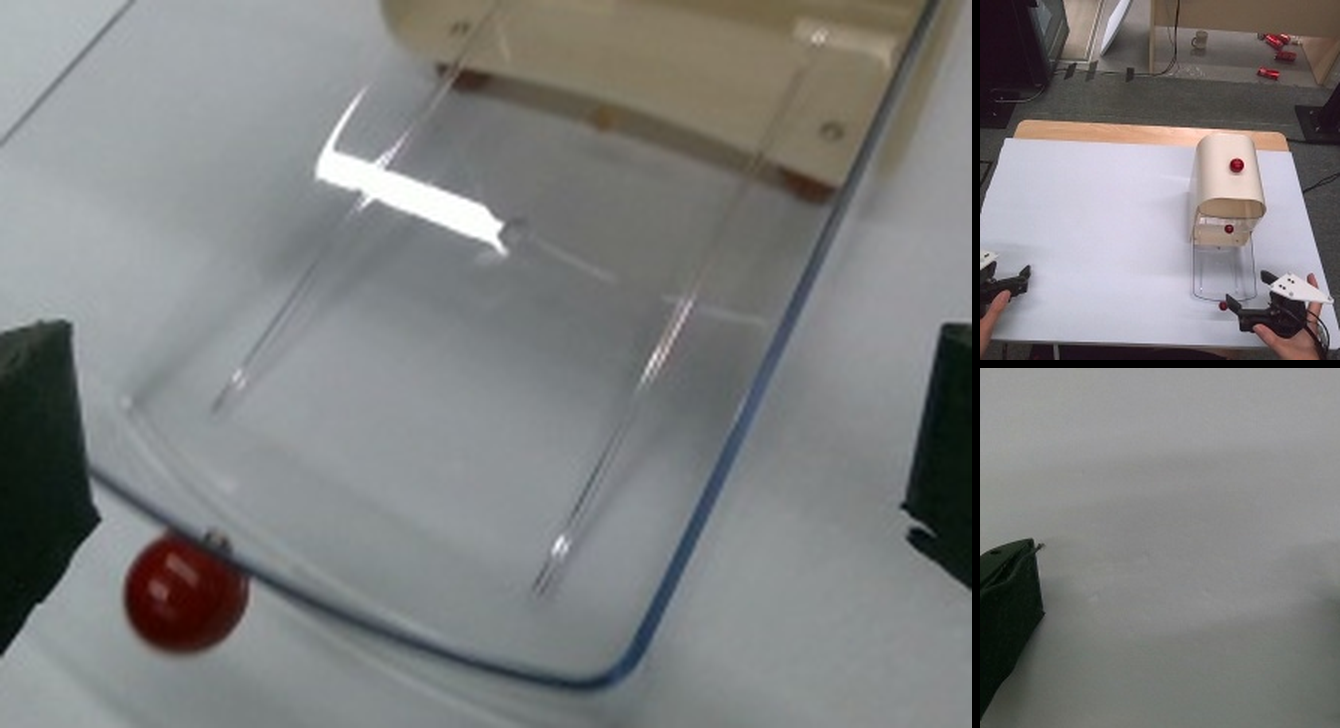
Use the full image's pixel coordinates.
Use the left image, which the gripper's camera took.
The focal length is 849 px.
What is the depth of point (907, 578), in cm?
13.8
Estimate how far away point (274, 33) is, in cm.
26.9
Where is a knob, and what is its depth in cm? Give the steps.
Position in the image: (184, 590)
Endpoints: (125, 593), (246, 593)
Size in the image = 246 - 125 = 121 px
Real size: about 1.7 cm
Distance = focal length * real size / size in the image = 849 * 1.7 / 121 = 11.9 cm
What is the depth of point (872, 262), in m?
0.179
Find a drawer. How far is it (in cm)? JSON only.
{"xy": [440, 337], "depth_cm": 18.4}
